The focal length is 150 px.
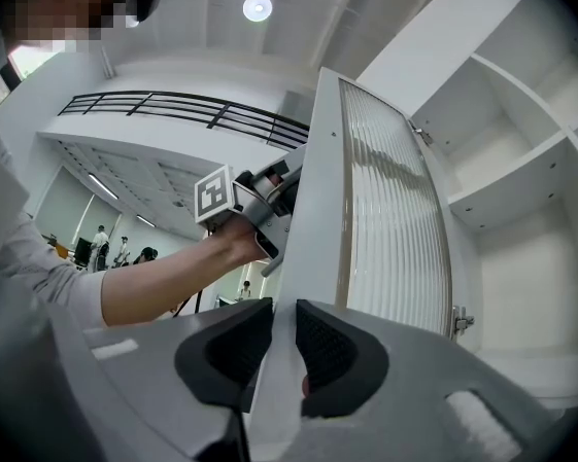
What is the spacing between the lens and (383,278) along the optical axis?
0.444 feet

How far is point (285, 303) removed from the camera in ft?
0.36

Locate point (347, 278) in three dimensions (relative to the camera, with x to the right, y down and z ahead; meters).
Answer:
(0.050, 0.041, 0.126)

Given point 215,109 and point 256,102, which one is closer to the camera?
point 215,109

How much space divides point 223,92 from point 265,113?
1.20 metres

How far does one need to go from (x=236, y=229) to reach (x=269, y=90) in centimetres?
356.3

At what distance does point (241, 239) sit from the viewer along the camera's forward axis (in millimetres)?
193

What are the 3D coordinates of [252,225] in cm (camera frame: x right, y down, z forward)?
(-4.4, -0.6, 18.7)

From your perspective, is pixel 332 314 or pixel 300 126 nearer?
pixel 332 314

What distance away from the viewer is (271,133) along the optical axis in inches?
76.11

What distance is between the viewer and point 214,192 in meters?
0.18

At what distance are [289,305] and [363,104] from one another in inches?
14.88

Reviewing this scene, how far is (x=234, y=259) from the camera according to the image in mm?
191

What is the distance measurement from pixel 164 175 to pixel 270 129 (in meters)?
1.88

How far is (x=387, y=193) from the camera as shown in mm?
173

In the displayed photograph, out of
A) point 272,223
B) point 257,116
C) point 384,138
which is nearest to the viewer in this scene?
point 272,223

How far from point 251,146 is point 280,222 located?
66.27 inches

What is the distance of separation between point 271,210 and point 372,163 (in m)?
0.15

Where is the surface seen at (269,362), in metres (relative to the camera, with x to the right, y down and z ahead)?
(-0.014, 0.102, 0.099)

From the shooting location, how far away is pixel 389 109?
29.0cm

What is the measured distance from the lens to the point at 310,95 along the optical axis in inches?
99.34

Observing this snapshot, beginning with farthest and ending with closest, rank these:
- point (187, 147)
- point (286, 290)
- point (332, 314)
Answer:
point (187, 147) > point (286, 290) > point (332, 314)

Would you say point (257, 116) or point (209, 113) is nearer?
point (209, 113)
